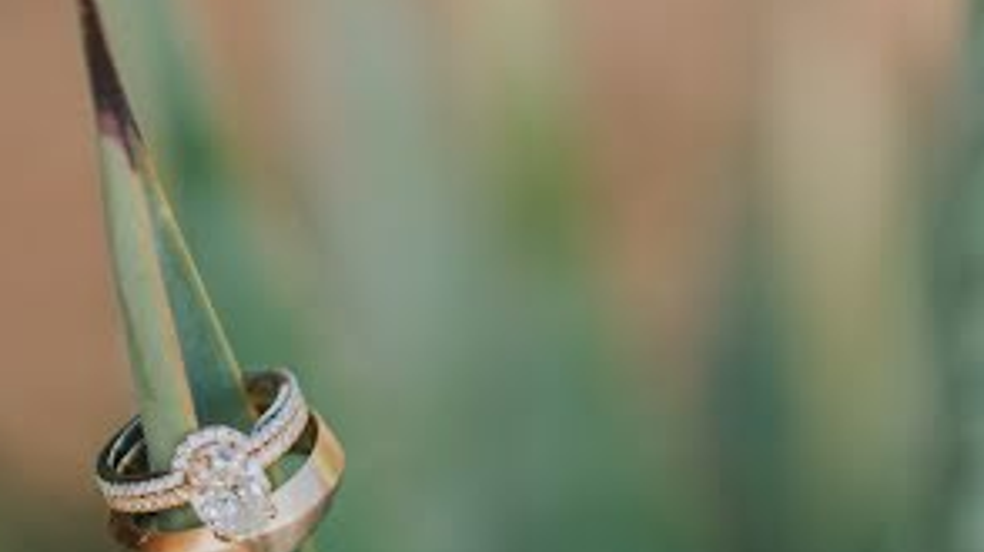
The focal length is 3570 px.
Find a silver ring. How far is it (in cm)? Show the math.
Location: (212, 463)
Opposite edges: (108, 503), (309, 419)
Size in the image = sqrt((309 - 108)**2 + (503 - 419)**2) = 218 px
Actual size ~ 1.9 cm
Depth = focal length * actual size / size in the image = 3570 * 1.9 / 218 = 31.1 cm
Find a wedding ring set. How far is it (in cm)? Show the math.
Location: (225, 490)
Opposite edges: (118, 540), (336, 439)
Size in the image = sqrt((336 - 118)**2 + (540 - 439)**2) = 240 px
Actual size ~ 2.2 cm
Depth = focal length * actual size / size in the image = 3570 * 2.2 / 240 = 32.7 cm
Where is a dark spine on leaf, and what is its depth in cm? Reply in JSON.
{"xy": [105, 71], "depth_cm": 30.2}
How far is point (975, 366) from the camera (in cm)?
36.7
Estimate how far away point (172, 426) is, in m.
0.303
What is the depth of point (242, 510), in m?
0.317
